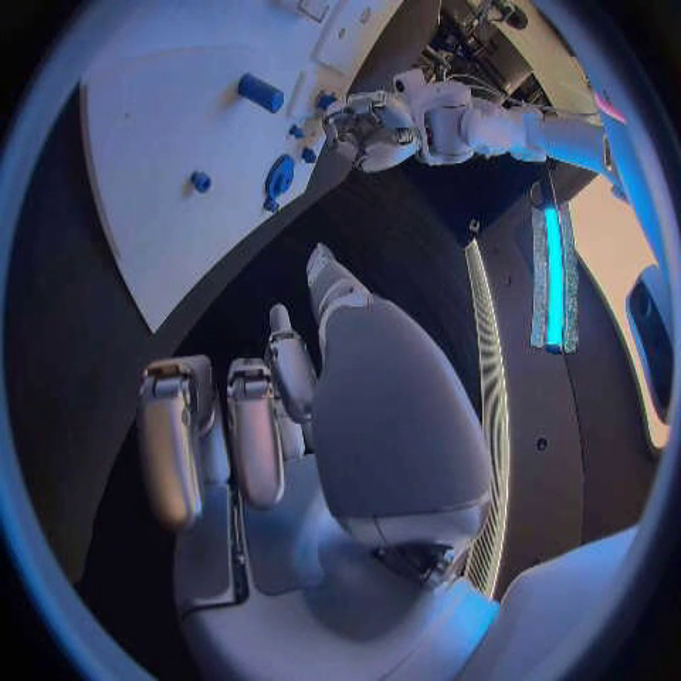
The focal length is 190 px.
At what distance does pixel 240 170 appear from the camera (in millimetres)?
175

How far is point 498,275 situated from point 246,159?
268.4 cm

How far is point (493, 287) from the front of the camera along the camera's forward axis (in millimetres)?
1824

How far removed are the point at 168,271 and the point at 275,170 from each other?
0.186 metres

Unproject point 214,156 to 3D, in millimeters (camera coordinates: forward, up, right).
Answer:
(125, 136, -110)

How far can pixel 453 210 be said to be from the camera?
236.8 centimetres

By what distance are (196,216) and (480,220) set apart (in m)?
3.473

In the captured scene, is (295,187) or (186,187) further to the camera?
(295,187)

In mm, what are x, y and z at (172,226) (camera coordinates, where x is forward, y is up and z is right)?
(127, 84, -148)

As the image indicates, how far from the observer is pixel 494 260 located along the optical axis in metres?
1.927

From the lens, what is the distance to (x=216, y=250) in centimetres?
23.1

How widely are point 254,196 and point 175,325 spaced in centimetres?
20.2

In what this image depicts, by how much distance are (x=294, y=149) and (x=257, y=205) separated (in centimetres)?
9.6

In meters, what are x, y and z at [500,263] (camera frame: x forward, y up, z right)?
(1.821, 0.791, 2.086)

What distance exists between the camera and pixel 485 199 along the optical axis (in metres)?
2.043

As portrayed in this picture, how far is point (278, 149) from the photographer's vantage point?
215 millimetres

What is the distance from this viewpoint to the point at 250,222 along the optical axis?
0.280 meters

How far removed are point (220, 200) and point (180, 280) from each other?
90mm

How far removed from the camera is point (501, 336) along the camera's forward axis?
1491 millimetres
